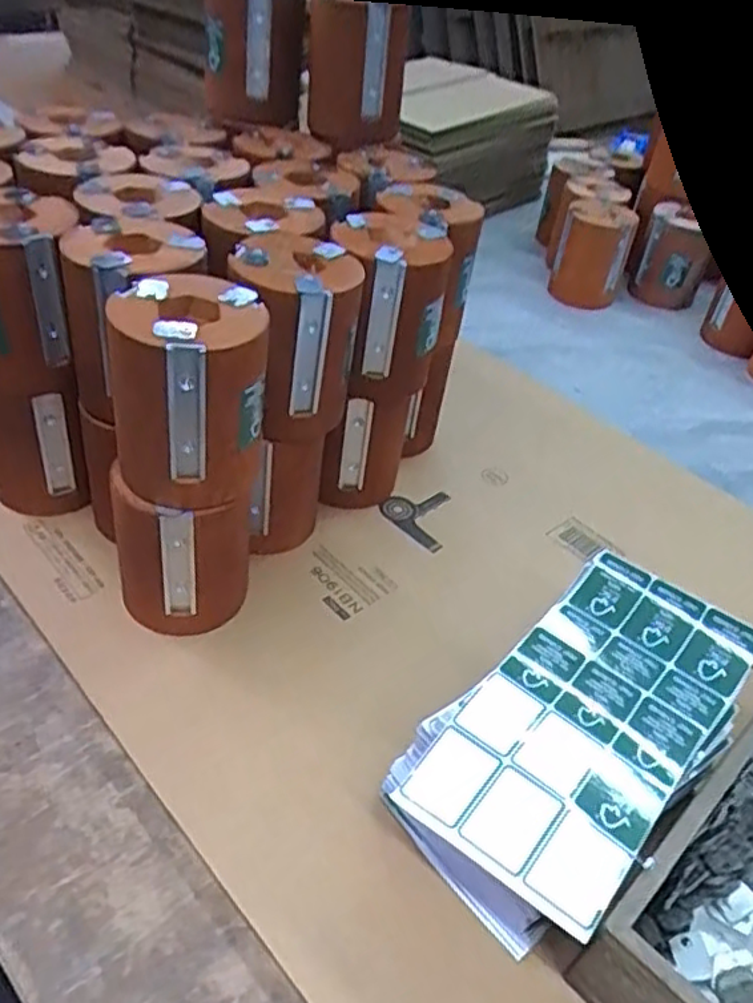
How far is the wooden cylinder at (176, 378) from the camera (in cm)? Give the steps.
Endpoints: (188, 274), (188, 510)
Actual size ≈ 12.8 cm
Apparent size = 510 - 274 = 236 px
Focal length ≈ 770 px
Distance from the camera = focal length * actual size / apparent size = 770 * 12.8 / 236 = 41.8 cm
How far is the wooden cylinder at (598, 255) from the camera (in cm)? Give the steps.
Endpoints: (607, 202), (577, 308)
Actual size ≈ 12.9 cm
Apparent size = sqrt((607 - 577)^2 + (308 - 202)^2) = 110 px
Distance from the camera = focal length * actual size / apparent size = 770 * 12.9 / 110 = 90.3 cm
